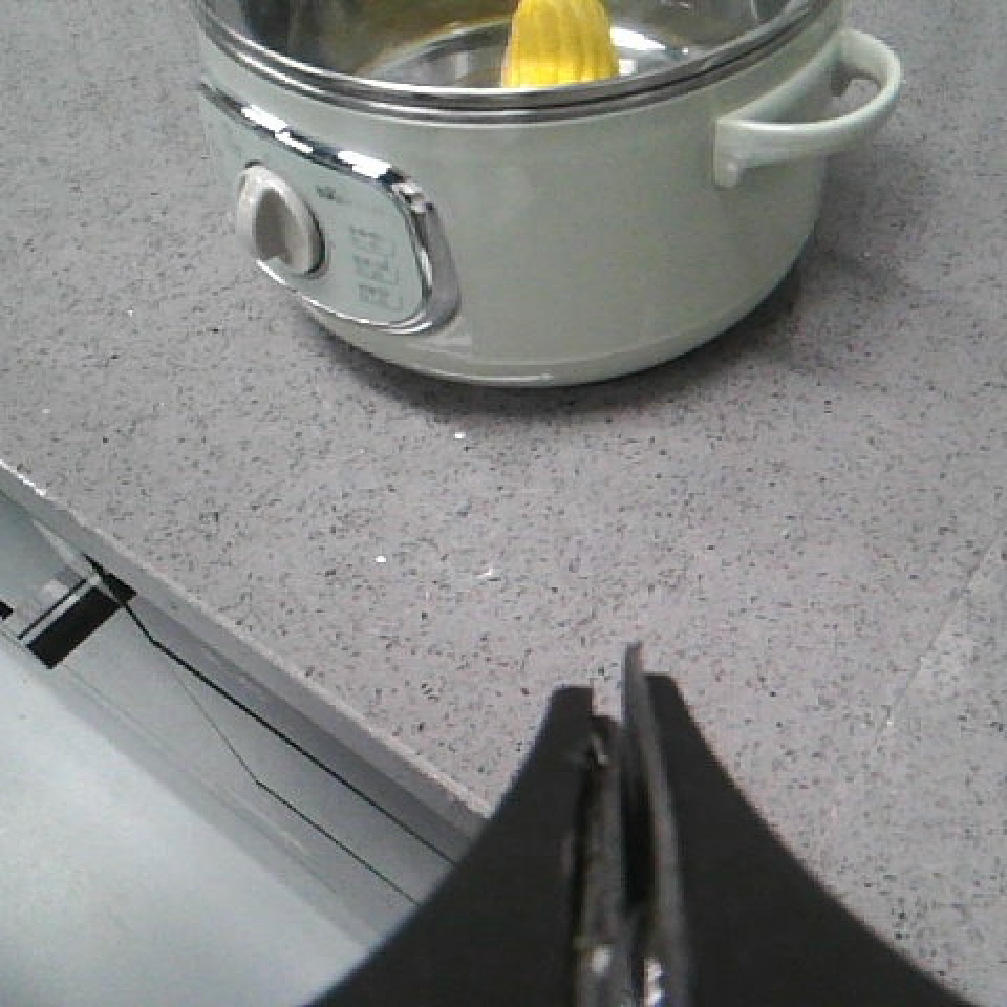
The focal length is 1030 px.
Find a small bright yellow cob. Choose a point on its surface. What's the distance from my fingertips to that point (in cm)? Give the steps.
Where the fingertips would meet: pixel (623, 762), depth ≈ 11.7 cm
Small bright yellow cob: pixel (554, 43), depth ≈ 41.8 cm
Forward = object depth - fingertip depth = 41.8 - 11.7 = 30.1 cm
Right of the fingertips ≈ -2.0 cm
Down from the fingertips ≈ -20.7 cm
Total distance = √(forward² + right² + down²) = √(30.1² + (-2.0)² + (-20.7)²) = 36.6 cm
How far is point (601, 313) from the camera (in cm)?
36.6
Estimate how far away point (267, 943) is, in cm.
110.4
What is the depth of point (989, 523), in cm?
37.7
